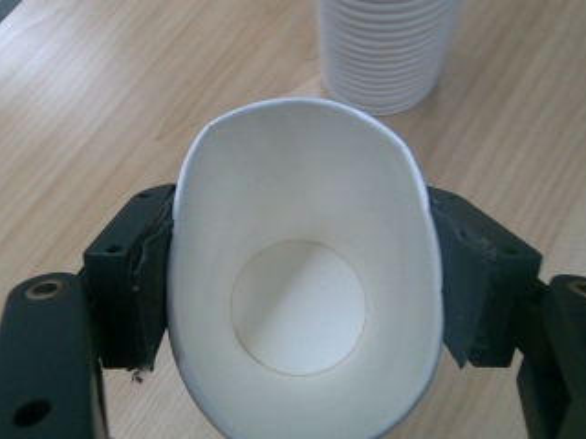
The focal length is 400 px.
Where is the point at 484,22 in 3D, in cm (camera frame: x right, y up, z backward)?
(12.2, 12.6, -26.0)

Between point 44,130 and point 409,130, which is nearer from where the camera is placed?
point 409,130

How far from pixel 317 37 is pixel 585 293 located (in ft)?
0.818

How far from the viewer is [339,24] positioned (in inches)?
7.65

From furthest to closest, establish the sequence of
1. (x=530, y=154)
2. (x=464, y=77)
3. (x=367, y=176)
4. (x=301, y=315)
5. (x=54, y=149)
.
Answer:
(x=54, y=149)
(x=464, y=77)
(x=530, y=154)
(x=301, y=315)
(x=367, y=176)

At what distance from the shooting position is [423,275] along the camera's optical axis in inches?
3.75

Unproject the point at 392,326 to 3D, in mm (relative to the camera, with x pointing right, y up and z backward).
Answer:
(26, -28, -106)

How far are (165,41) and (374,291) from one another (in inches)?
10.17

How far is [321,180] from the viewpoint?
0.118 metres

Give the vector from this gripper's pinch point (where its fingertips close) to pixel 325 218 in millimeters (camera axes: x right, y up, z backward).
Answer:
(8, 2, -24)

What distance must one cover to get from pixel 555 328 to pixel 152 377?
0.649 ft

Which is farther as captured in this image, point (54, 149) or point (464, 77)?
point (54, 149)

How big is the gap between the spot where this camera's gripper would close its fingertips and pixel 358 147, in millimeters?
26

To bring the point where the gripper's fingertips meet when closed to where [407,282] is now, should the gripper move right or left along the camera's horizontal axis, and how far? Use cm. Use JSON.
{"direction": "right", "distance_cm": 2.6}

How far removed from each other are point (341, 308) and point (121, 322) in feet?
0.266

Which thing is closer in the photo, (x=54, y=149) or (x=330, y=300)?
(x=330, y=300)

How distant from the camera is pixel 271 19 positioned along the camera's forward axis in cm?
28.6

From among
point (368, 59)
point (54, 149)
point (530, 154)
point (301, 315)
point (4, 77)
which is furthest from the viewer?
point (4, 77)

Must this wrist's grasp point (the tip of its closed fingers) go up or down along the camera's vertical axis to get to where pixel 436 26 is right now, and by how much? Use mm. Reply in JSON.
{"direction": "up", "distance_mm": 93}

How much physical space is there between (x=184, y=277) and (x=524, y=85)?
0.786 ft

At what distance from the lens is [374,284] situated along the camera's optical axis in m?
0.127

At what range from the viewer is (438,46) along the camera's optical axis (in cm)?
20.8

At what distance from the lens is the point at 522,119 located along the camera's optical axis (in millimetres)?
234

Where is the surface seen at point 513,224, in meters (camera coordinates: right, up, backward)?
(0.115, -0.002, -0.215)

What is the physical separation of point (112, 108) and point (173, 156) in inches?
2.63

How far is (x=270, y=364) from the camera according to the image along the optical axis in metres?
0.128

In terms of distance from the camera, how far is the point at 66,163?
0.266 meters
